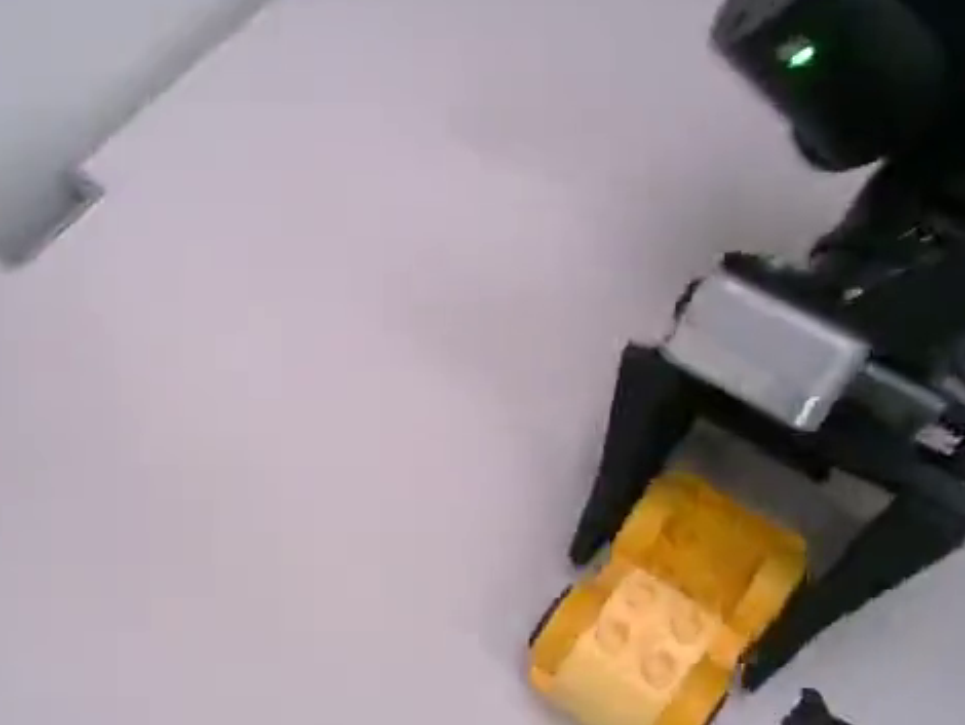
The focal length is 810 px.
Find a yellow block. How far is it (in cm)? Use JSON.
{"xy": [637, 652], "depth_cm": 24.4}
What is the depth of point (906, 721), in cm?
25.6
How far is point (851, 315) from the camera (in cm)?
18.8
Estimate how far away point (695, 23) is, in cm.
41.4
